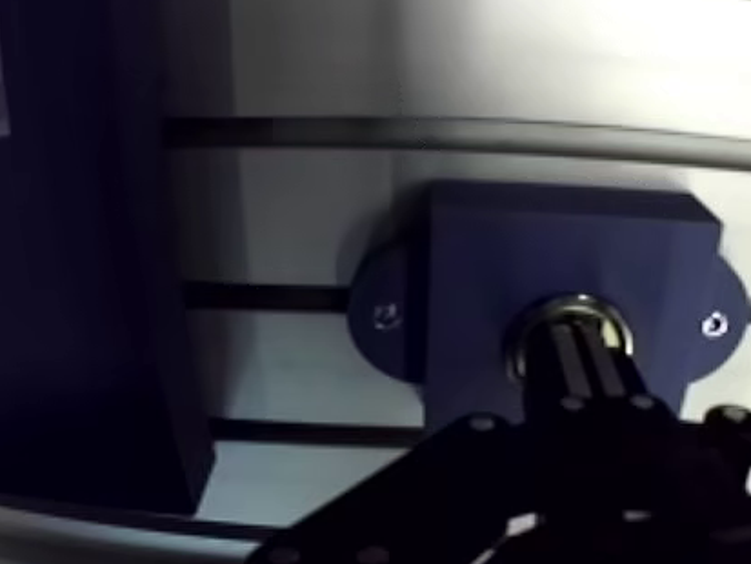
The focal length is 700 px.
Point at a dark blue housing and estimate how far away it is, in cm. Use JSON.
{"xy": [466, 268], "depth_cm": 17.2}
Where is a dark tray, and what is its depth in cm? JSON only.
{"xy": [10, 268], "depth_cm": 18.7}
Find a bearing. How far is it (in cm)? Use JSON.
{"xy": [562, 310], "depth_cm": 17.3}
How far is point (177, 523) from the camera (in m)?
0.245
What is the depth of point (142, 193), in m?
0.160
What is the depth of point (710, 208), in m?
0.192
